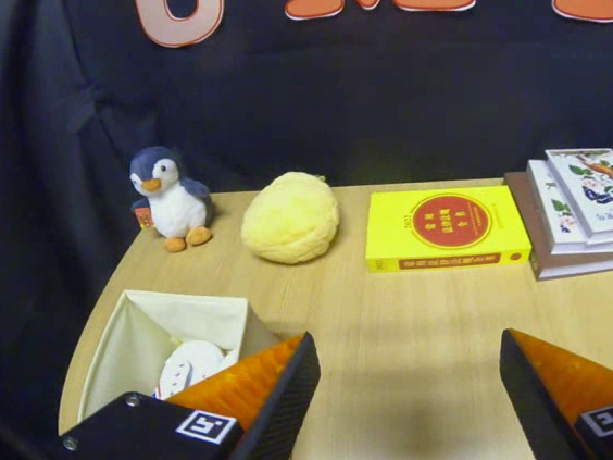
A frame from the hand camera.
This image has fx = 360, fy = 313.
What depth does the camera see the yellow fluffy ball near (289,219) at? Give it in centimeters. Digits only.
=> 56.1
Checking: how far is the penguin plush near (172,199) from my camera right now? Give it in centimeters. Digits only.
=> 66.8
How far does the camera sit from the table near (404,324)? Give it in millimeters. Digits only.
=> 470
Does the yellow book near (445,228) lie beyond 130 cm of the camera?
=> Nope.
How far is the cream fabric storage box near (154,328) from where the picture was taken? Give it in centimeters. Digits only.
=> 45.4
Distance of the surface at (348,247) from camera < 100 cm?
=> Yep.
